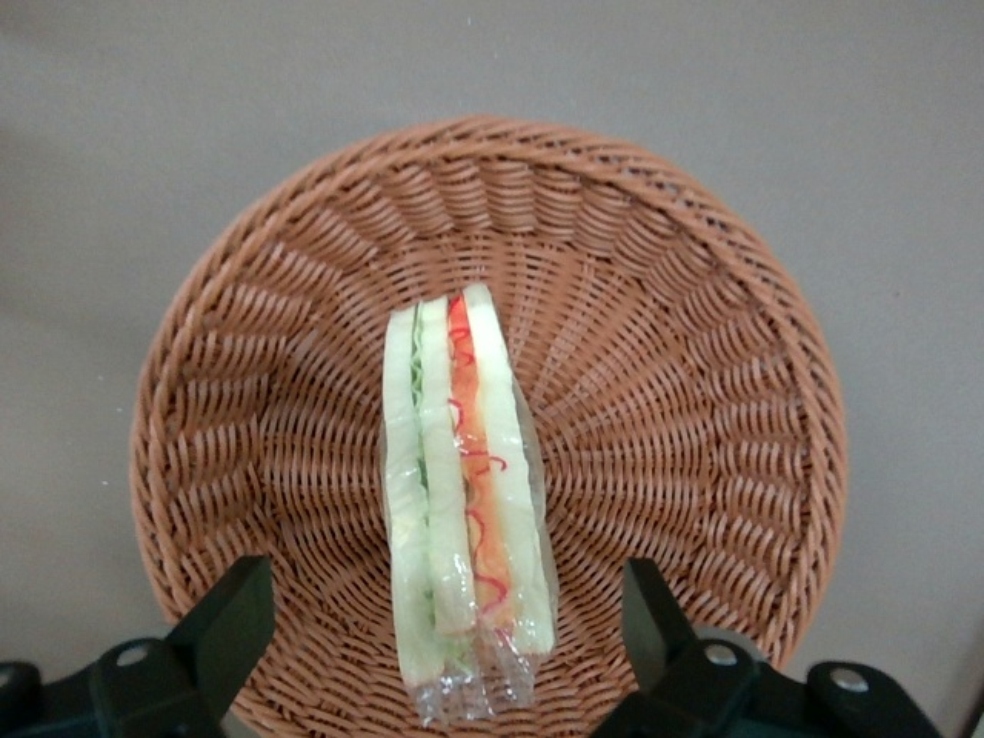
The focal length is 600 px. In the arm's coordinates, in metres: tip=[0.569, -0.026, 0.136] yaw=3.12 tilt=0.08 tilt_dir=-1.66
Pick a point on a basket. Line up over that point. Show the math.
Basket: pixel (671, 360)
Going straight down, the gripper lands at: (456, 540)
Error right in the picture ~ 0.096 m
Error up in the picture ~ 0.049 m
Picture right, in the arm's axes = (cos(yaw), sin(yaw)) = (cos(3.12), sin(3.12)) = (-1.000, 0.022)
Picture up, in the arm's axes = (-sin(yaw), cos(yaw)) = (-0.022, -1.000)
Move = error right * picture right + error up * picture up = 0.096 * (-1.000, 0.022) + 0.049 * (-0.022, -1.000) = (-0.097, -0.047) m
Target = tip + move = (0.569, -0.026) + (-0.097, -0.047) = (0.472, -0.073) m
Length of the move = sqrt((-0.097)**2 + (-0.047)**2) = 0.108 m
Lined up already (within 0.02 m)? 0.108 >= 0.02, so no
